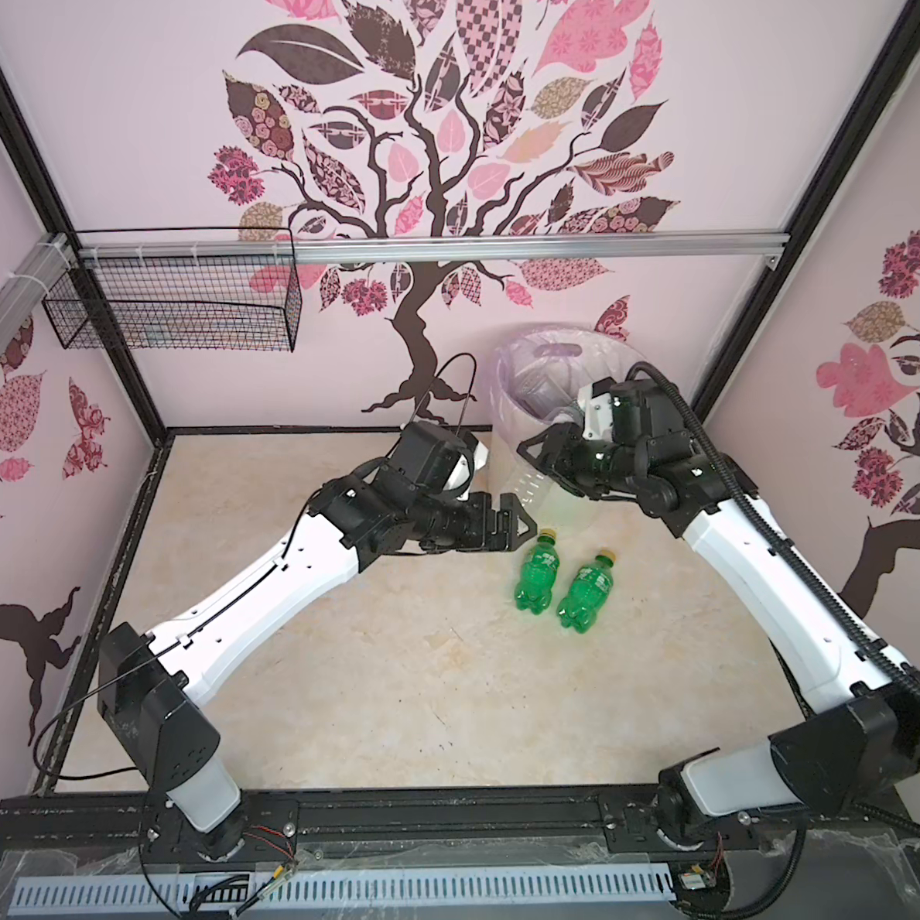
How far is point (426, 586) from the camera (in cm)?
100.5
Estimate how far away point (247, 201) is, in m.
0.901
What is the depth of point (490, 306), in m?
1.064
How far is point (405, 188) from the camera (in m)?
0.888
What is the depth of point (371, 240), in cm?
95.2
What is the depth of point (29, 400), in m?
0.852
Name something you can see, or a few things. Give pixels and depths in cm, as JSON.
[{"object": "black aluminium base rail", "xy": [884, 836], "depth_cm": 74.1}, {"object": "black wire mesh basket", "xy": [223, 280], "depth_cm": 95.0}, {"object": "white slotted cable duct", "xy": [393, 888], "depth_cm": 71.1}]
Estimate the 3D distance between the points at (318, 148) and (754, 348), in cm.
87.5
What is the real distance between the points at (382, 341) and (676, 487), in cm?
72.3
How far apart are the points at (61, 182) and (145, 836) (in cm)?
95.3
